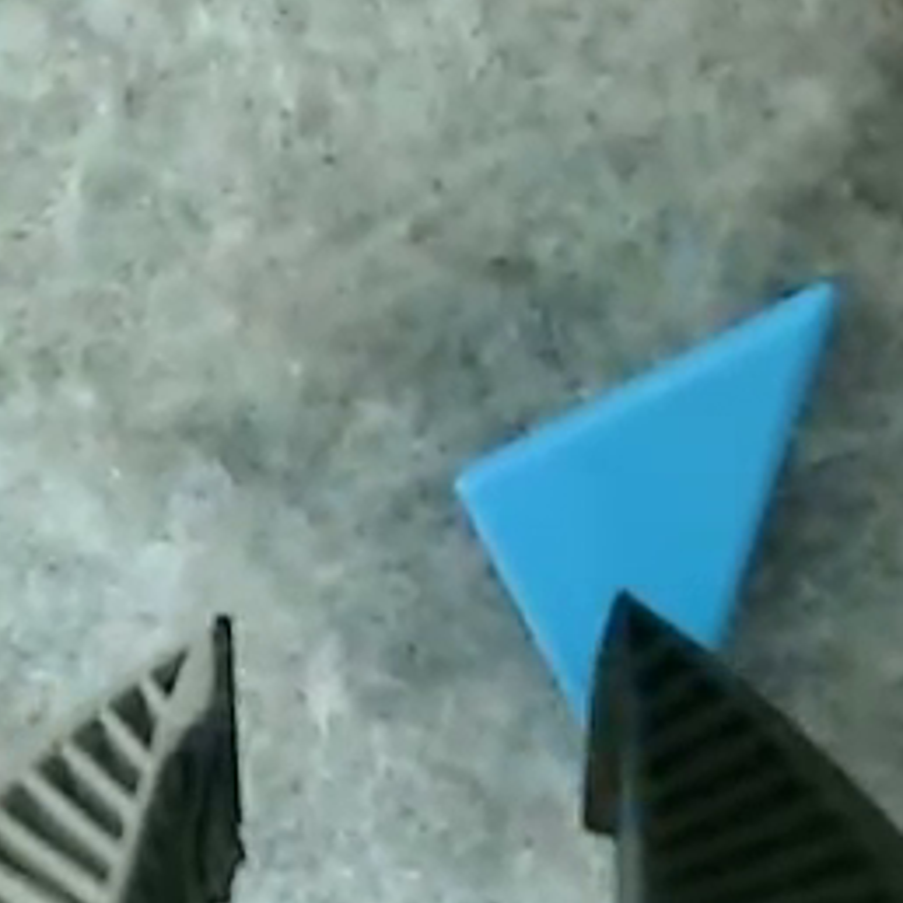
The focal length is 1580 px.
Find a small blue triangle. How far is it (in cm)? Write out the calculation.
Position in the image: (635, 491)
Opposite edges: (639, 378), (743, 577)
Apparent size = √((743 − 639)² + (577 − 378)²) = 225 px
Actual size ≈ 1.9 cm
Distance = focal length × actual size ÷ apparent size = 1580 × 1.9 ÷ 225 = 13.3 cm
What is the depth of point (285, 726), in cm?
14.8
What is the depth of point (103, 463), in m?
0.148
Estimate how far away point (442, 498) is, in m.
0.143
